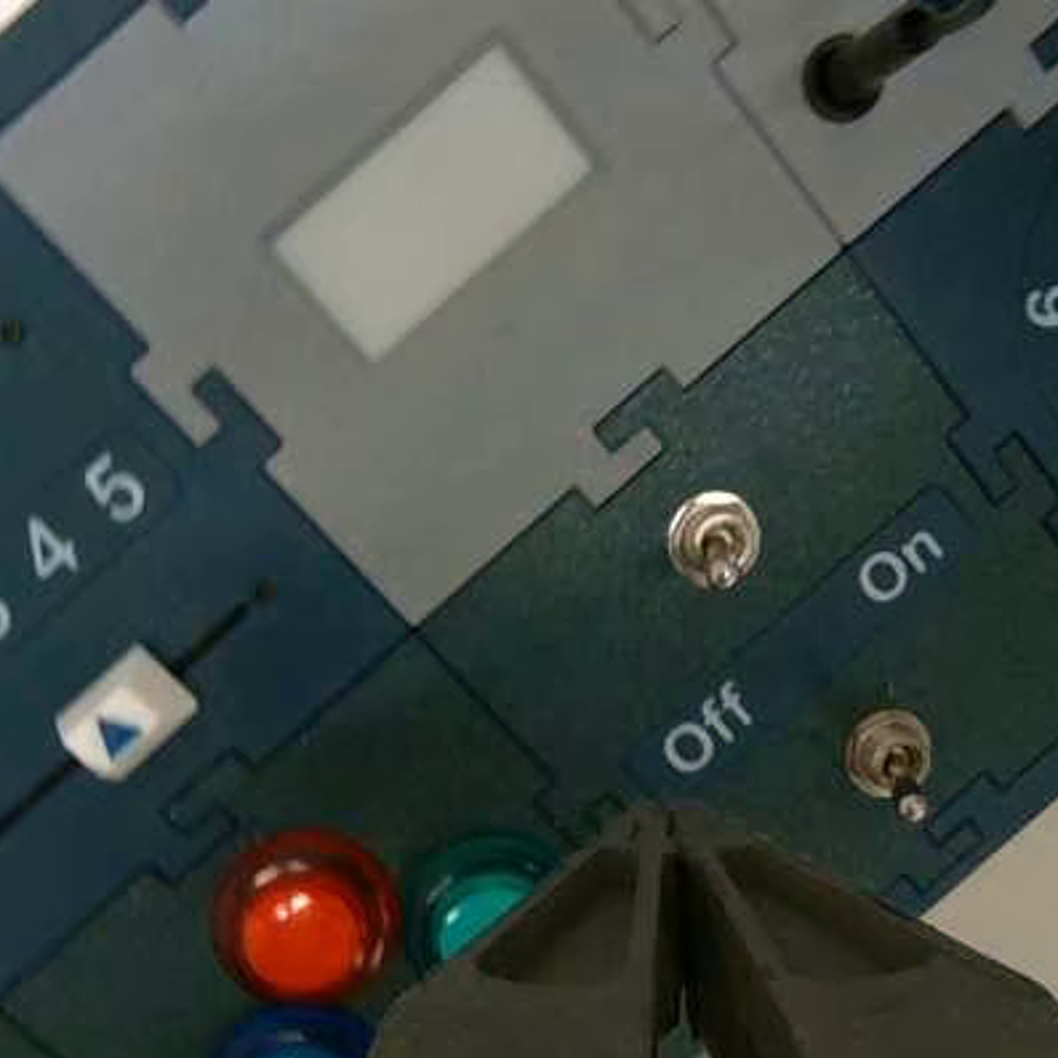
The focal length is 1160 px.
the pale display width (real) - 2.6 cm
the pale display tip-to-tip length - 4.9 cm
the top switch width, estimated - 1.6 cm
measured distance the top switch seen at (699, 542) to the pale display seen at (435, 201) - 7.1 cm
